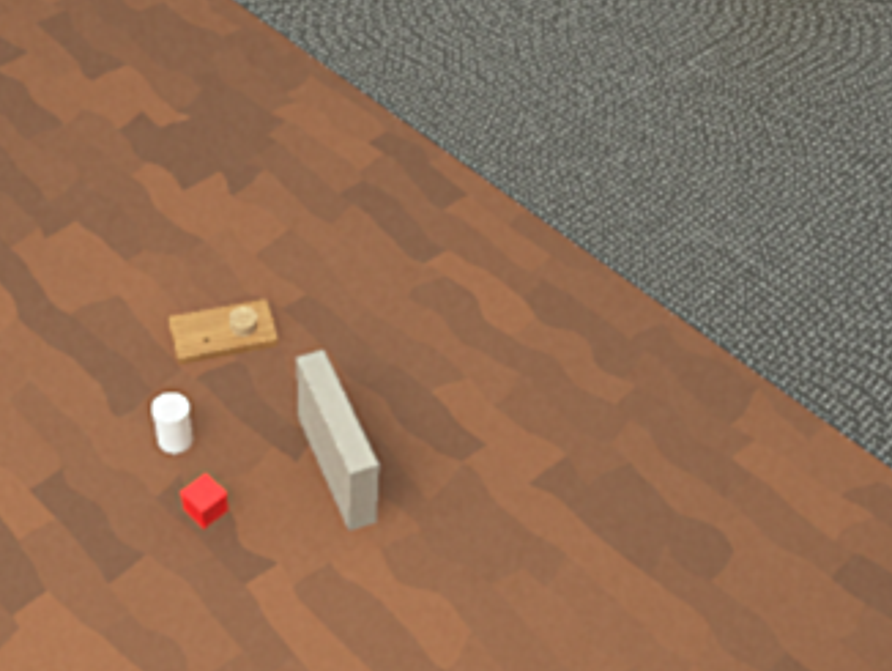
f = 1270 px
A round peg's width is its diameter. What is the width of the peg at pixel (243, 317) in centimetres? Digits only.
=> 2
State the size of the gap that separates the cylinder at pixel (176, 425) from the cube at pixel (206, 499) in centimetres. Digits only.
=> 4
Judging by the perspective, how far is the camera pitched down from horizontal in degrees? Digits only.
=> 49
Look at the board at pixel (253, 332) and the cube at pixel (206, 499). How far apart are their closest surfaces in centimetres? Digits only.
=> 12
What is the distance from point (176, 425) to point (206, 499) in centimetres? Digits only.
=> 6
